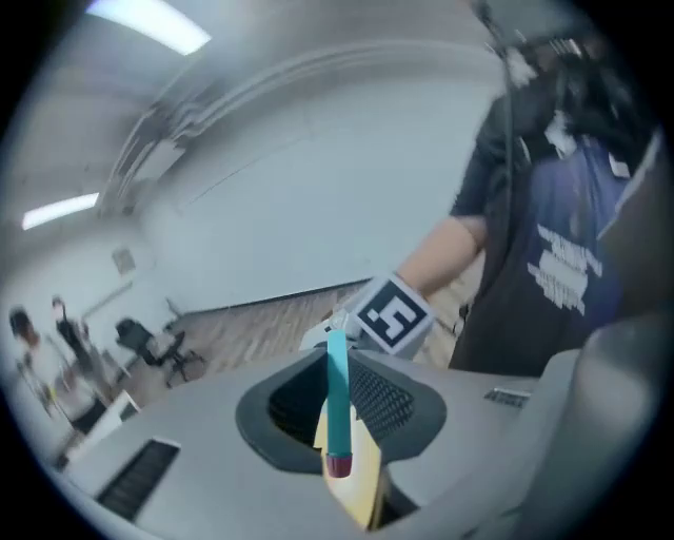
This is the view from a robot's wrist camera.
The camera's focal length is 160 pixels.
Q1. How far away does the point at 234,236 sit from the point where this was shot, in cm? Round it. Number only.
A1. 247

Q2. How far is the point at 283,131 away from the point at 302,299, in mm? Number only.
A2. 2716

